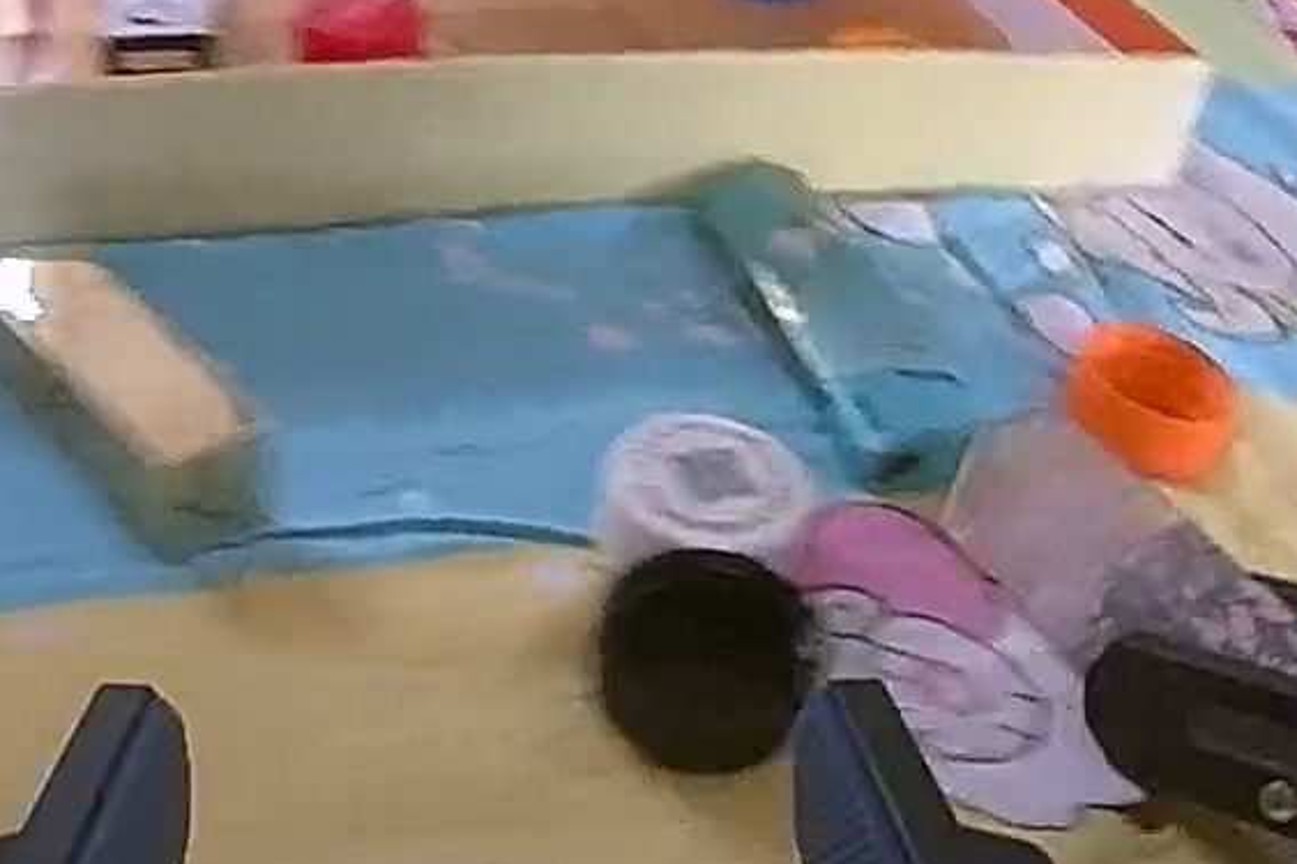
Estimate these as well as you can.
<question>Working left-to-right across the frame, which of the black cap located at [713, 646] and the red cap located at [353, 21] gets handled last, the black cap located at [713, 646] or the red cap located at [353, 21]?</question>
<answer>the black cap</answer>
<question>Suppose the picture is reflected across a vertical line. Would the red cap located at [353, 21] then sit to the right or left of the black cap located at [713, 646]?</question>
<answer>right</answer>
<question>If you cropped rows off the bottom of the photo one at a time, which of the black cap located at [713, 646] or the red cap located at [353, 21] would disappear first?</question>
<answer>the black cap</answer>
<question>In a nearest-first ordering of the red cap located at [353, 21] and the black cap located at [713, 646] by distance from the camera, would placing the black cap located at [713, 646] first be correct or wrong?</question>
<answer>correct</answer>
